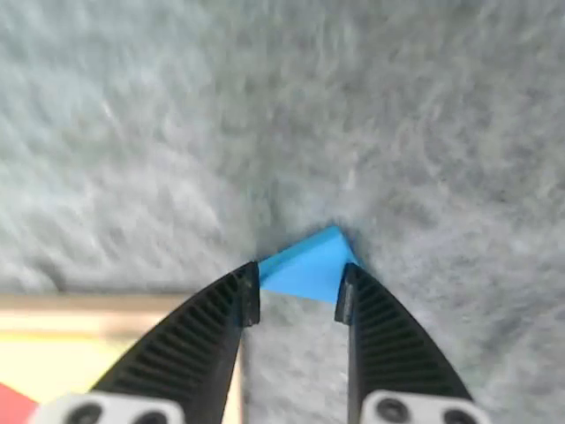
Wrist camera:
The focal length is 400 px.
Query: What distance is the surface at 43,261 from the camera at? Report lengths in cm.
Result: ~13.4 centimeters
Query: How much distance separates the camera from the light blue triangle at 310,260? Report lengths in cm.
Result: ~11.9 centimeters
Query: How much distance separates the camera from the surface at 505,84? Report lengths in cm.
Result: ~9.9 centimeters
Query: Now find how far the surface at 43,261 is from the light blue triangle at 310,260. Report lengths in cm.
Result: ~8.8 centimeters
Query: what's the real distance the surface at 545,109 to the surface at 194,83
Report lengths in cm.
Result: ~8.9 centimeters
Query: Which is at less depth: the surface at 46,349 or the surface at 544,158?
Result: the surface at 544,158
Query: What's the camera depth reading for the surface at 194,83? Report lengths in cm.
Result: ~10.2 centimeters
